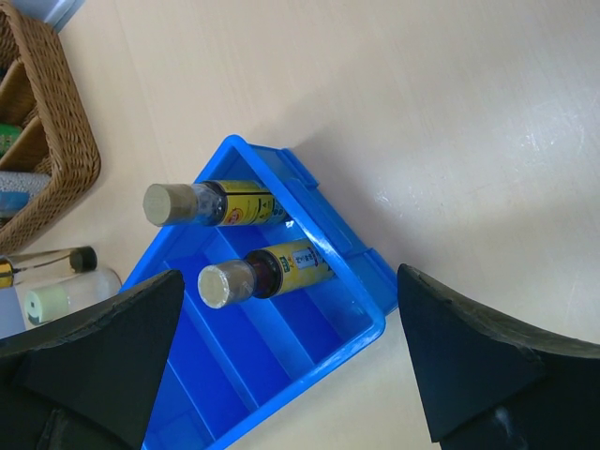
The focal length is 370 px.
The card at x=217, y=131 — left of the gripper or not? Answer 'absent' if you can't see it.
absent
